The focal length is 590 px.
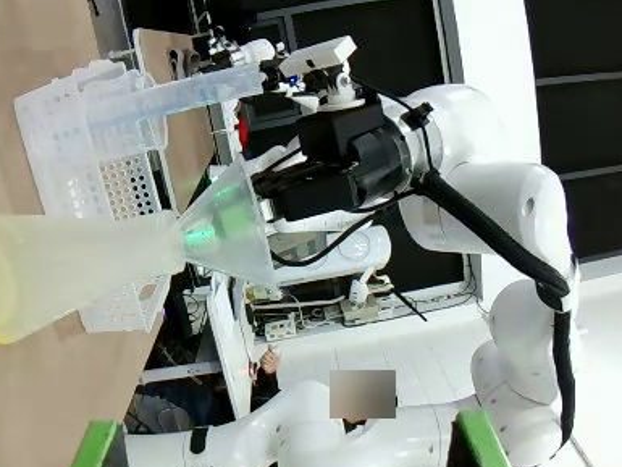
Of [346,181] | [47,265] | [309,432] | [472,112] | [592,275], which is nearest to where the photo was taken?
[47,265]

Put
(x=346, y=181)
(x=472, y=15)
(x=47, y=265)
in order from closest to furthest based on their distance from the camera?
(x=47, y=265) → (x=346, y=181) → (x=472, y=15)

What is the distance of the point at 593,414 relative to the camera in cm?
346.2

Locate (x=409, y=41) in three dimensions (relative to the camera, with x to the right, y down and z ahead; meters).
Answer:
(0.786, -1.528, 4.432)

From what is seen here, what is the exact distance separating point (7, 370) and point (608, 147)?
5381mm

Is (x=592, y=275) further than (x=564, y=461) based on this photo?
Yes

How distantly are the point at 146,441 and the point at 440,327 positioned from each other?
423.4 cm

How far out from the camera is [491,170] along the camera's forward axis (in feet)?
1.74

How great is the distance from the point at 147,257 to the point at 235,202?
74mm

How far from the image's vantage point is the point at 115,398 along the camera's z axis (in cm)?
65.1

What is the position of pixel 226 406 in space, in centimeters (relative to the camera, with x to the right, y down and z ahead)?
(-35.1, 72.4, 235.9)

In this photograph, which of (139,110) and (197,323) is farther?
(197,323)

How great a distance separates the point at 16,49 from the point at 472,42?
4.12 m

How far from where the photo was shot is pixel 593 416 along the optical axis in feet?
11.30

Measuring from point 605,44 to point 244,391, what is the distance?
4.27 meters

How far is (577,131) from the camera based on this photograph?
4741mm

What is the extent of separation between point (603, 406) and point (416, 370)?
1441 mm

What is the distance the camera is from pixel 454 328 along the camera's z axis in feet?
15.63

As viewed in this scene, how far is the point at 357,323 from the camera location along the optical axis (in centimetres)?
505.3

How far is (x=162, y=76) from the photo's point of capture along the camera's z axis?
189.3cm

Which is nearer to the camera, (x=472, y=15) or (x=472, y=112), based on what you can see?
(x=472, y=112)

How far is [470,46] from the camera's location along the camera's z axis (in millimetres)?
4170

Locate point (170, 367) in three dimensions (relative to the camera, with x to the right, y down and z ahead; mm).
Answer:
(-530, 504, 2122)
